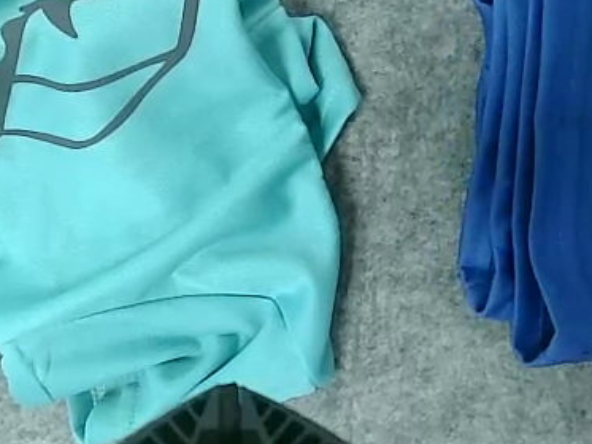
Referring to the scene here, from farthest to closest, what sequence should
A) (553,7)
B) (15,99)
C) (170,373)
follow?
(170,373) > (15,99) > (553,7)

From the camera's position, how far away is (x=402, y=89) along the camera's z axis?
10.42 inches

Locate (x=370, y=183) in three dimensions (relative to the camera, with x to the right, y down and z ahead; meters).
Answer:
(0.027, -0.014, 0.265)

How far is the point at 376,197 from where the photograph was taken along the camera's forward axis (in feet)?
0.868

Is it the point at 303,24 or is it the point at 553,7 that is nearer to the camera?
the point at 553,7

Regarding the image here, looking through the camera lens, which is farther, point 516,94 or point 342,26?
point 342,26

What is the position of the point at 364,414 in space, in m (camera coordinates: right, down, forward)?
(0.025, 0.072, 0.262)

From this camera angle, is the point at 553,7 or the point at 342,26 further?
the point at 342,26

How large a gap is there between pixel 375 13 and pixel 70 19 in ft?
0.352

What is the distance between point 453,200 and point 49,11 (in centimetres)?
14.8

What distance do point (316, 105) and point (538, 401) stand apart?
131 millimetres

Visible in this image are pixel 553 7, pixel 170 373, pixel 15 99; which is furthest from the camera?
pixel 170 373

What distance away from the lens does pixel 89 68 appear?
0.227 meters

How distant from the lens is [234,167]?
0.243 metres

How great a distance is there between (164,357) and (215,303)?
1.17 inches

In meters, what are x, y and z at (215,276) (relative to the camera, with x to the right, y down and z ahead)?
(-0.028, 0.019, 0.246)

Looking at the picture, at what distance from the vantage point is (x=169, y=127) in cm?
23.7

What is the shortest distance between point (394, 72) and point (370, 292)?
80mm

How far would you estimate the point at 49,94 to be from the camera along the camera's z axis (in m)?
0.233

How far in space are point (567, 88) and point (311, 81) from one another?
3.23 inches

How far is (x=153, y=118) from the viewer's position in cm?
23.5

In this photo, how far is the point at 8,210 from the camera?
0.836ft

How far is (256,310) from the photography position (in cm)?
25.1
